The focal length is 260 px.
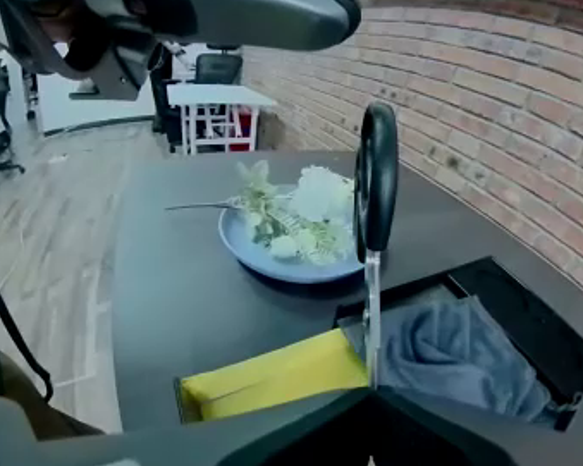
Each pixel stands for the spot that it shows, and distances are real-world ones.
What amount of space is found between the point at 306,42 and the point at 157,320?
12.13 inches

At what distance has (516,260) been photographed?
1.412 feet

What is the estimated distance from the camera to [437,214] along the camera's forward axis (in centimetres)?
56.8

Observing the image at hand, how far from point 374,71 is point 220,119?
1688 mm

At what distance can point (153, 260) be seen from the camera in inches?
14.82

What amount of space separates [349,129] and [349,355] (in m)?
1.10

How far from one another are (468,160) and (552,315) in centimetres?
56.9

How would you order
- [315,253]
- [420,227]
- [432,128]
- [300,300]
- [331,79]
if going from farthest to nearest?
1. [331,79]
2. [432,128]
3. [420,227]
4. [315,253]
5. [300,300]

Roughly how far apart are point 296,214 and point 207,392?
24.1 cm

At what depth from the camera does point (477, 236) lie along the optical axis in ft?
1.63

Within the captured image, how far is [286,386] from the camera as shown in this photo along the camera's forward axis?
227mm

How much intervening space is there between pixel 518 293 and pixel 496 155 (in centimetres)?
49.5

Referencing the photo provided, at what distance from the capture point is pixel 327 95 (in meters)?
1.30

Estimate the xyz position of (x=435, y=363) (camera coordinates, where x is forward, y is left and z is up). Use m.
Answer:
(0.164, -0.107, -0.102)

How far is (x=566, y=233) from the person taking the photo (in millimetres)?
385

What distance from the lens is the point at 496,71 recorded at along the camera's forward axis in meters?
0.50

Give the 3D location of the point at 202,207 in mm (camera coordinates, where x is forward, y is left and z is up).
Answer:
(498, 164, 48)

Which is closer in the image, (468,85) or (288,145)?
(468,85)

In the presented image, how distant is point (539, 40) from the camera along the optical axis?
37.4 cm

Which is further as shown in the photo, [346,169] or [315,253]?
[346,169]

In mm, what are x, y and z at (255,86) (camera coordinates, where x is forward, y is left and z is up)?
(2462, 399, 1390)

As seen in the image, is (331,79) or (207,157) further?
(331,79)

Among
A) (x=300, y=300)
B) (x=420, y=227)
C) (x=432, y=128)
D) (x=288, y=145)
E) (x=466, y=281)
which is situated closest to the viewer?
(x=466, y=281)
